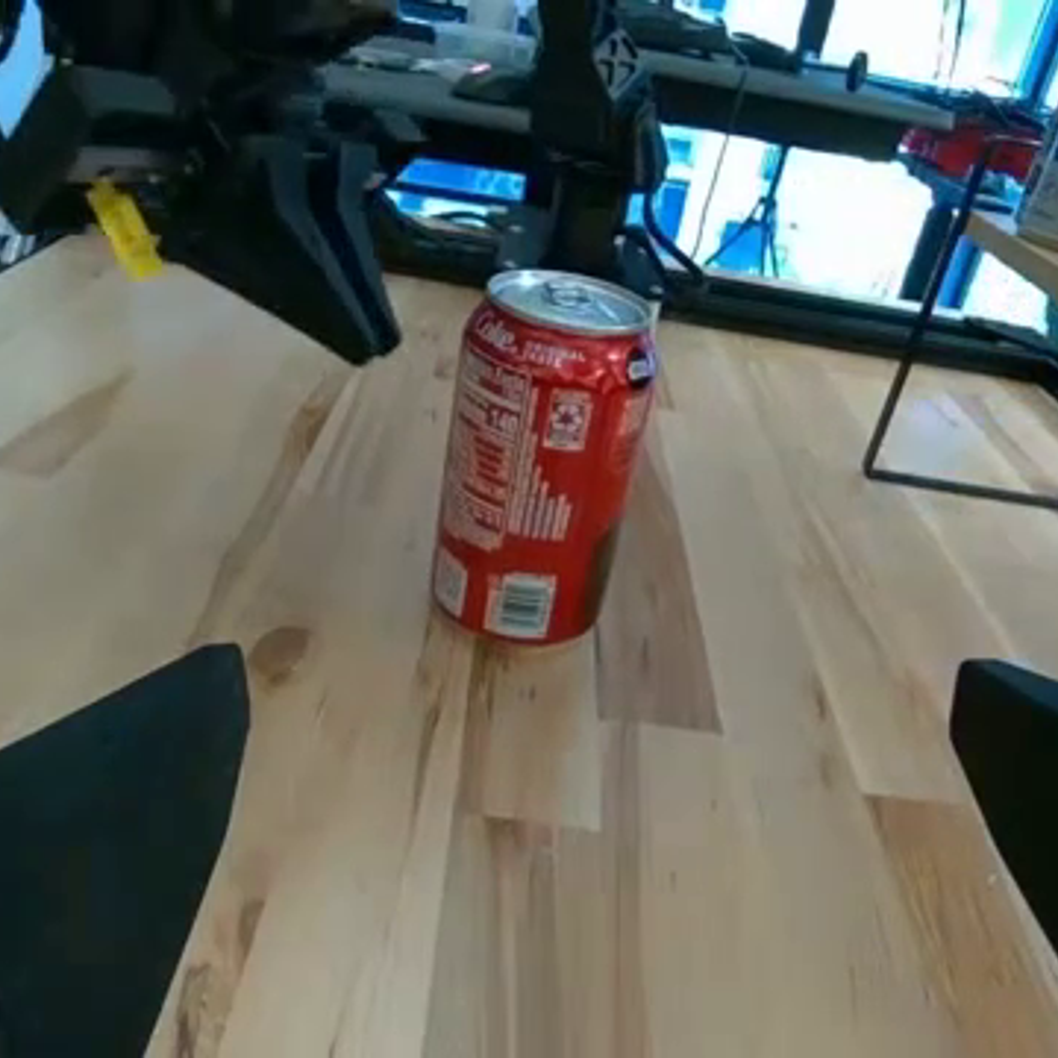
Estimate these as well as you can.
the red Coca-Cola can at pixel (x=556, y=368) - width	6.1 centimetres
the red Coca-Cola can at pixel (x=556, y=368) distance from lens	29.4 centimetres
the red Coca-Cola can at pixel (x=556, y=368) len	12.8 centimetres
